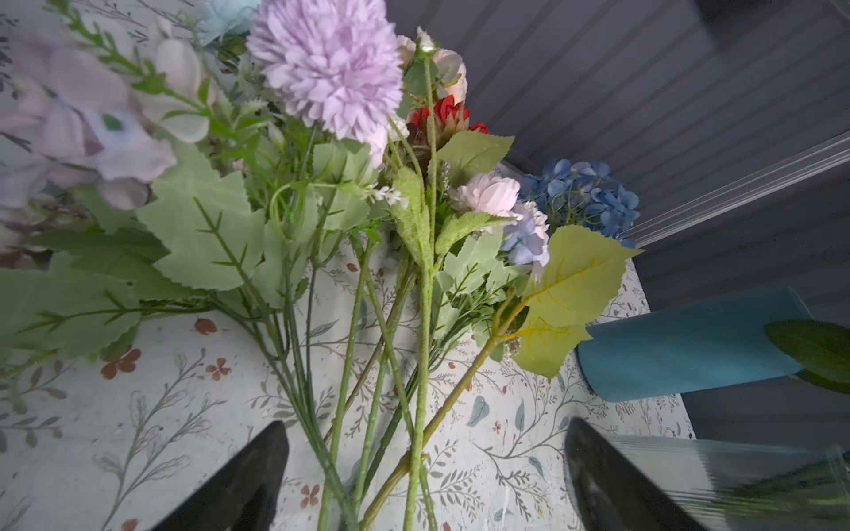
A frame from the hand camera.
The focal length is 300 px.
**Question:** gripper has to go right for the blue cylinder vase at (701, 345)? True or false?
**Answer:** true

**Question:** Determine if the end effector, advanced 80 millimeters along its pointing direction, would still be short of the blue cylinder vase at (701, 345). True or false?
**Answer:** true

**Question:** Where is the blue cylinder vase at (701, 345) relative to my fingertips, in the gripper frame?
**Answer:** 296 millimeters right, 125 millimeters down and 182 millimeters forward

